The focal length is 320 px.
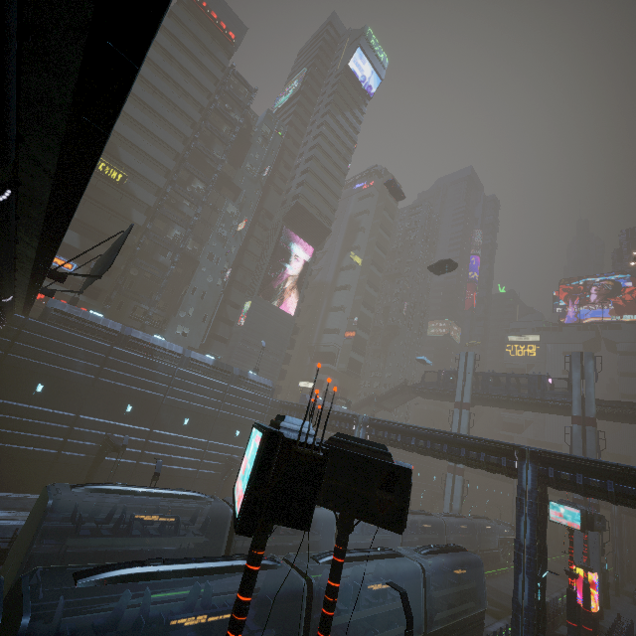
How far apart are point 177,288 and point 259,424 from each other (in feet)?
156

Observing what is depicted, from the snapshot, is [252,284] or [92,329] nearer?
[92,329]

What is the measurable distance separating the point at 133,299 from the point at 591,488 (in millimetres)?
44995

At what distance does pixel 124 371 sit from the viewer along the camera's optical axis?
93.0 ft

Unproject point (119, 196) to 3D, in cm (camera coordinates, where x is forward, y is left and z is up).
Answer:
(3794, 2365, 1452)

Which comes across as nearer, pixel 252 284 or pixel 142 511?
pixel 142 511

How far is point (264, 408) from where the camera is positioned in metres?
38.1

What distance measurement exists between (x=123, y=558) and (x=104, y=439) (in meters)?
14.7

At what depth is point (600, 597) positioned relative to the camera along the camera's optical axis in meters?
31.0

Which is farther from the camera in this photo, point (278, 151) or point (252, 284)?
point (278, 151)

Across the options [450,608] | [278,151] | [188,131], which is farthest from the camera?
[278,151]

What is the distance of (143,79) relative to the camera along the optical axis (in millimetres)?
40688

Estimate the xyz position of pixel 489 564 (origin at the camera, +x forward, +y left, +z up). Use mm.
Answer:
(38500, -20754, -29898)

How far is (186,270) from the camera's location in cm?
4997

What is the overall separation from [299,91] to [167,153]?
39350 millimetres

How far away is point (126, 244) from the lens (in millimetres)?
37844

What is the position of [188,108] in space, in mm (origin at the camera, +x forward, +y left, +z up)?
(44250, 18046, 29108)

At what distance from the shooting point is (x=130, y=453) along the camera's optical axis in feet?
92.5

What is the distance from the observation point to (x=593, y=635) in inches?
1041

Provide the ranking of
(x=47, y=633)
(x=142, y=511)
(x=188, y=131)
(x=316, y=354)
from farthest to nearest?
(x=316, y=354) → (x=188, y=131) → (x=142, y=511) → (x=47, y=633)

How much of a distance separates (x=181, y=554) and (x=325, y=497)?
13698mm

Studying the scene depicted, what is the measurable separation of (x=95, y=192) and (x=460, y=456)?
4504cm

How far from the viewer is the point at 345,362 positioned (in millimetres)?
74438
